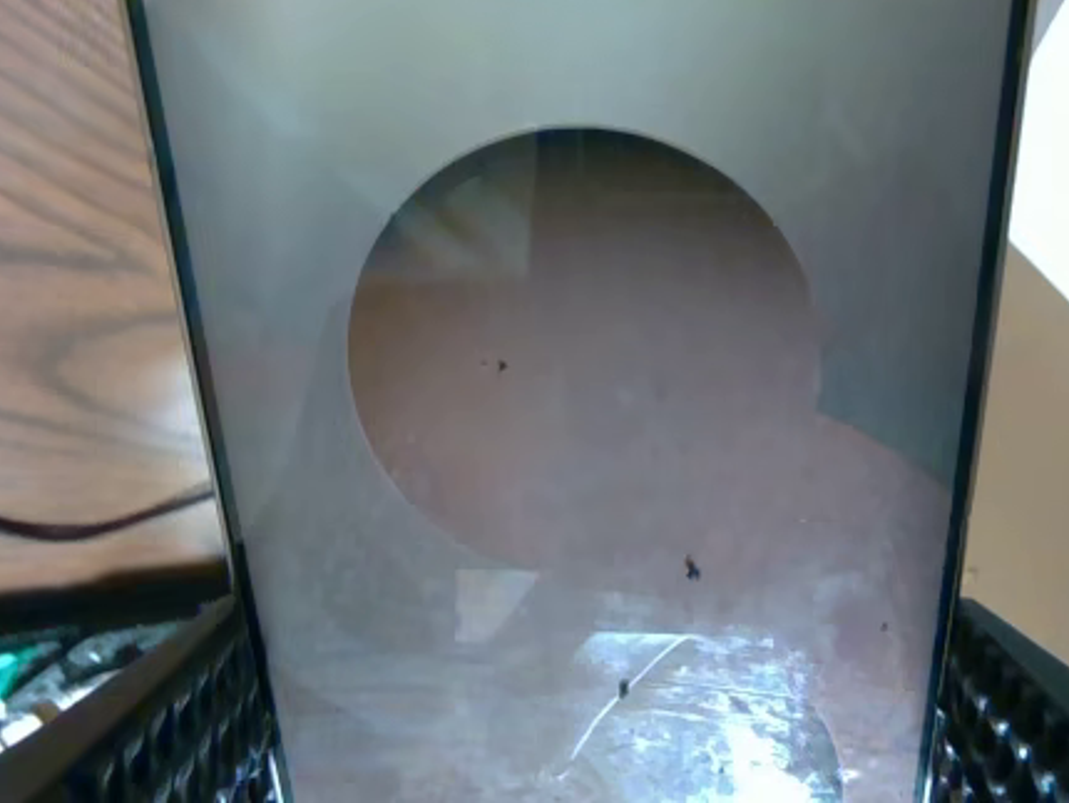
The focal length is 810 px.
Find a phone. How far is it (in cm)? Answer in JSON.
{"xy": [582, 152], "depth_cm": 7.1}
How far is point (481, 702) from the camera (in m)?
0.088
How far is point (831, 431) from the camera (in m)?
0.079
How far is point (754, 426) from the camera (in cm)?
7.9
